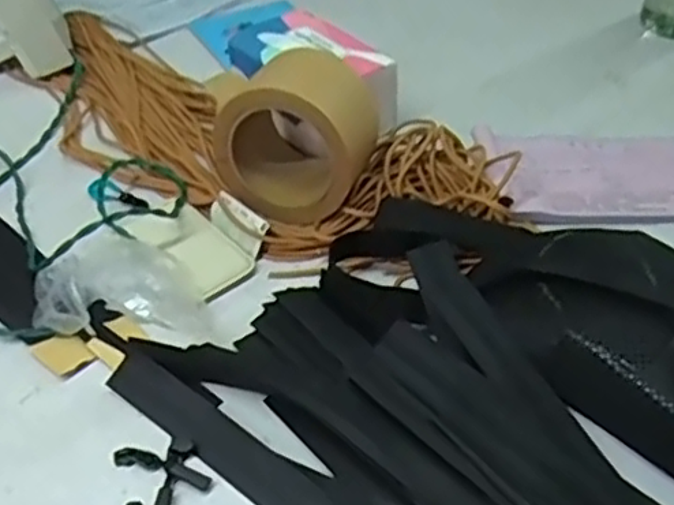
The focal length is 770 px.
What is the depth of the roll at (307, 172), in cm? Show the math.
Edges: (300, 48), (300, 226)
Real size ≈ 13.4 cm
Size in pixels = 226 - 48 = 178 px
Depth = focal length * real size / size in pixels = 770 * 13.4 / 178 = 58.0 cm
